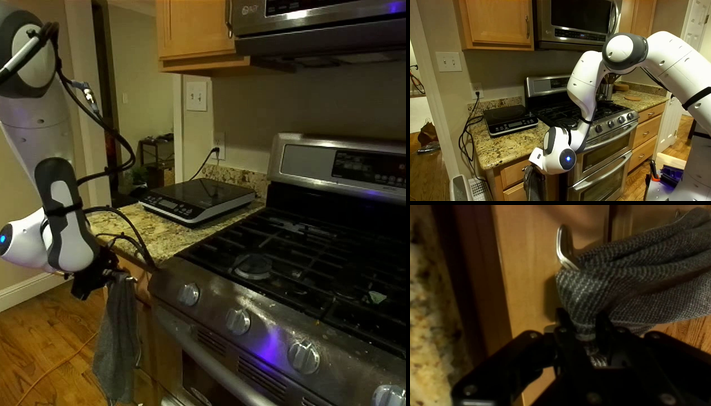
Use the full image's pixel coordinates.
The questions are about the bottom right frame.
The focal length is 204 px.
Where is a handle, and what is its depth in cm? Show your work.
Location: (561, 251)
Edges: (559, 226), (570, 268)
Size in pixels = √((570 - 559)² + (268 - 226)²) = 43 px
Real size ≈ 3.2 cm
Distance = focal length × real size / size in pixels = 204 × 3.2 / 43 = 15.2 cm
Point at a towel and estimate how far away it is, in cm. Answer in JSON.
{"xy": [637, 280], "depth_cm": 15.5}
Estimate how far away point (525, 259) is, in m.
0.136
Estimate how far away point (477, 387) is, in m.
0.082
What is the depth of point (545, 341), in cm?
12.3
